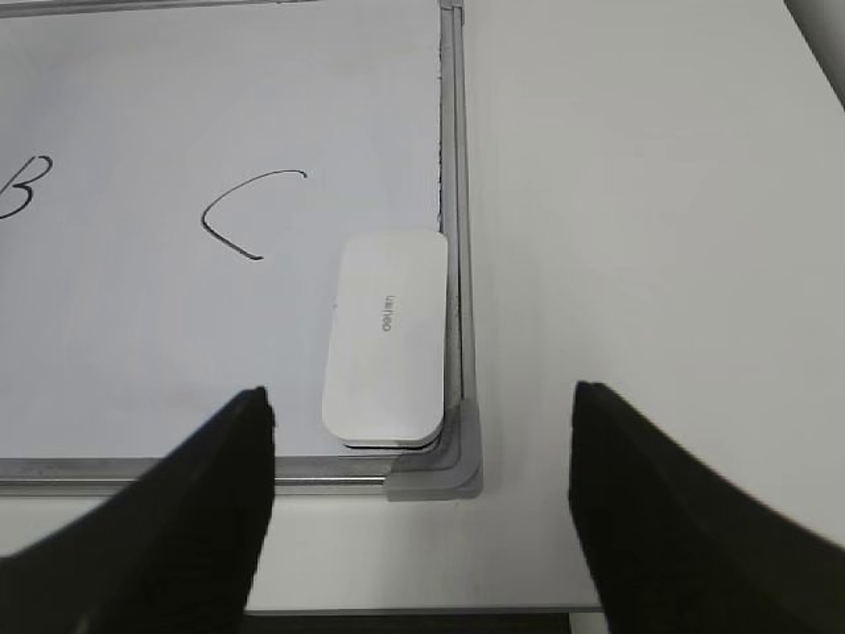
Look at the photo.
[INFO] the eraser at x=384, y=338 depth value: 34.8 cm
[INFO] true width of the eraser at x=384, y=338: 6.4 cm
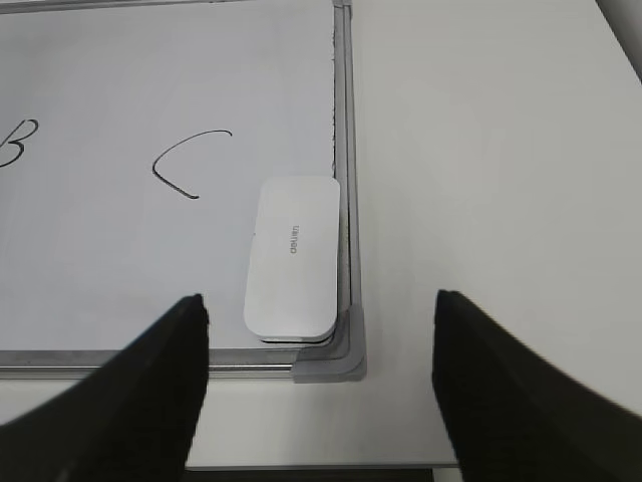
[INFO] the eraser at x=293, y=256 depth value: 34.9 cm
